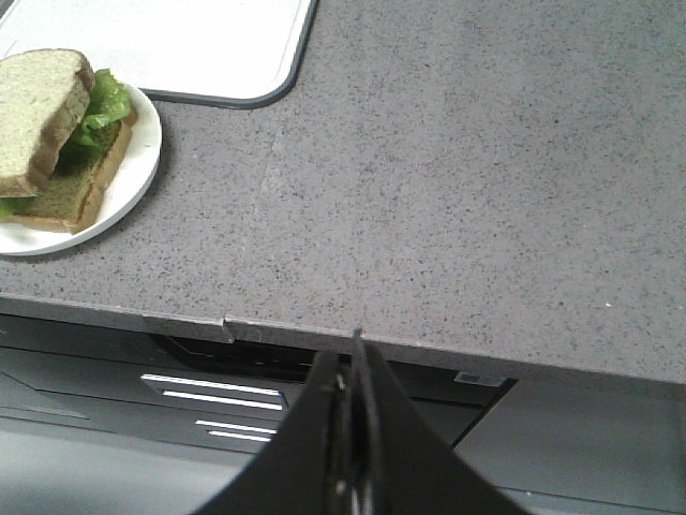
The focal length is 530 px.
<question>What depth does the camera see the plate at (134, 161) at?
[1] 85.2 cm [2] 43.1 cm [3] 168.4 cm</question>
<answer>[2]</answer>
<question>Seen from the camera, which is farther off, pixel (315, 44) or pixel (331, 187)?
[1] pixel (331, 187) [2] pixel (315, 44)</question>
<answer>[2]</answer>
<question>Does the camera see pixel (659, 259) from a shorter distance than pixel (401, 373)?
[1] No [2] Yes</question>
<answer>[2]</answer>
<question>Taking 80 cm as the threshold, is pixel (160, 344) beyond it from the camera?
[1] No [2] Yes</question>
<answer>[1]</answer>
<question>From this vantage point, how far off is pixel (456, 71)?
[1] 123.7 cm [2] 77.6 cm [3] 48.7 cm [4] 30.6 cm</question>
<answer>[3]</answer>
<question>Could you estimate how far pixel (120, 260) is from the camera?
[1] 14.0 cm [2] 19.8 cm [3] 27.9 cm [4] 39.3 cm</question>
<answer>[4]</answer>
